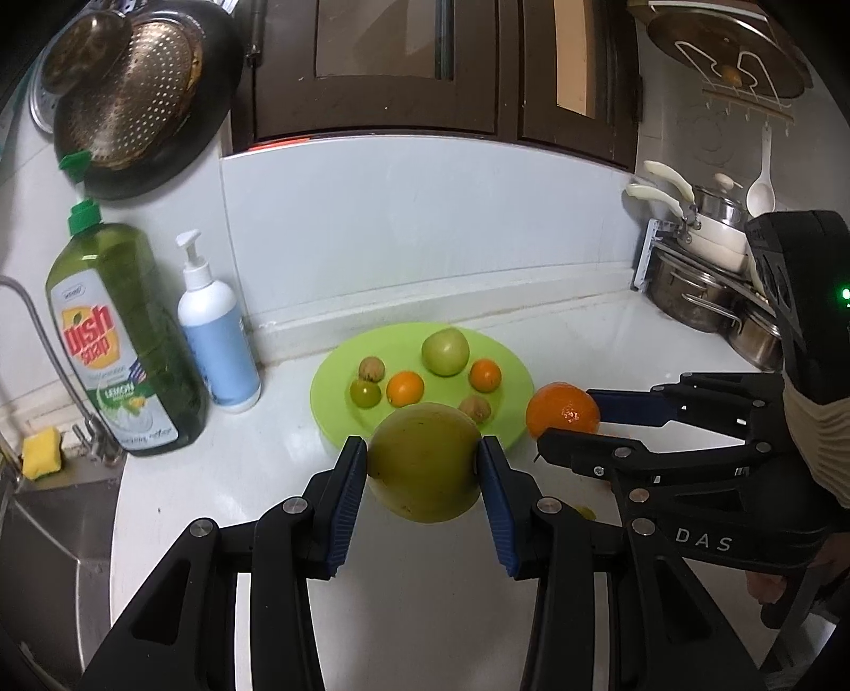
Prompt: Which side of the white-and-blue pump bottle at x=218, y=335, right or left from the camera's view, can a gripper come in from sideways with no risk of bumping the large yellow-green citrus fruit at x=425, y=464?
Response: left

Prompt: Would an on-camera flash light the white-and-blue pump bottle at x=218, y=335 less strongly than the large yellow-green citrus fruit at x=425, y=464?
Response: yes

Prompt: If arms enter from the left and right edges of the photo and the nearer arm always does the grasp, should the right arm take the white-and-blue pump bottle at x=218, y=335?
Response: no

